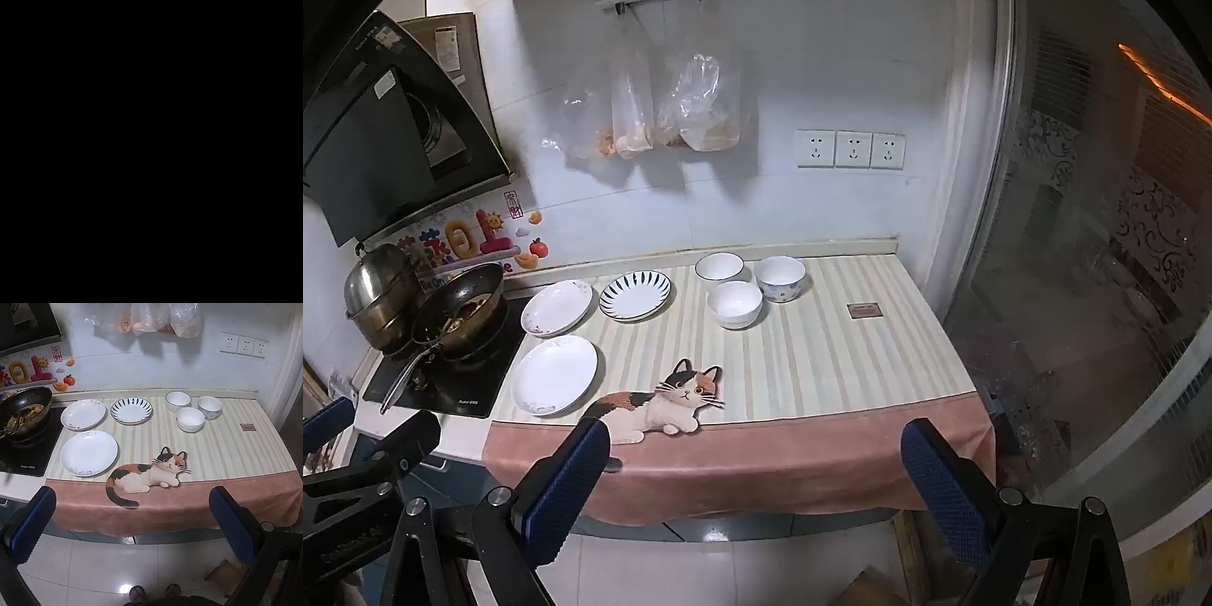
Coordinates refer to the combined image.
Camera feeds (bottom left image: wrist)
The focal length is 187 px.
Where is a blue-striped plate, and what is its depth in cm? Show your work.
Position in the image: (131, 410)
Opposite edges: (110, 412), (153, 409)
Span in pixels = √((153 - 110)² + (412 - 409)²) = 43 px
Actual span ≈ 19.1 cm
Distance = focal length · actual span / span in pixels = 187 · 19.1 / 43 = 83.1 cm
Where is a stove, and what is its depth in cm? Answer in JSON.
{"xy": [10, 451], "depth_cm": 70.2}
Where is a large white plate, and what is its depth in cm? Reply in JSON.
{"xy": [88, 452], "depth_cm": 68.3}
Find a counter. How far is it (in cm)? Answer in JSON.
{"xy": [237, 445], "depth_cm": 66.4}
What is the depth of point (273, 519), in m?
0.543
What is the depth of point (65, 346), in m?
0.752
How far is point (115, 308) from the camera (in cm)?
56.9
